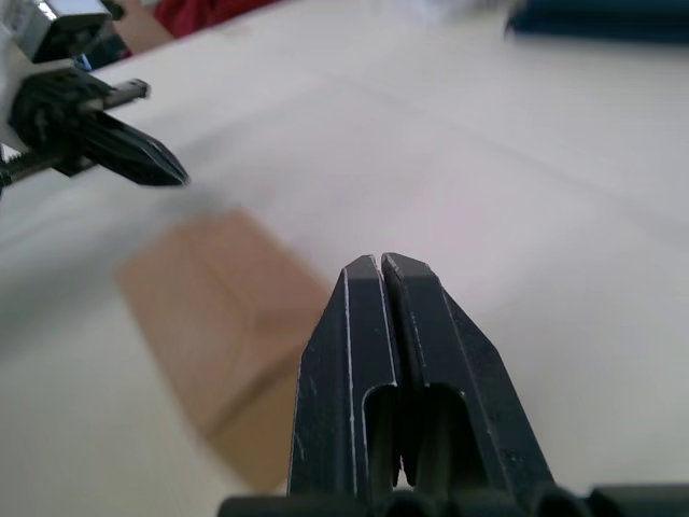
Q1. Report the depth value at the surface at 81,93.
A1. roughly 10.2 inches

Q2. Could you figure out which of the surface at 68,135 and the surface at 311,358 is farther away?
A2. the surface at 68,135

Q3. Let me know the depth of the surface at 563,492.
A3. roughly 2.1 inches

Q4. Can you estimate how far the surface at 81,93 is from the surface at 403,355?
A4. roughly 11.2 inches

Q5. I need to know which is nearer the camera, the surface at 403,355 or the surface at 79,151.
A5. the surface at 403,355

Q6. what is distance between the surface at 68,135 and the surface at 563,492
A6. roughly 12.1 inches

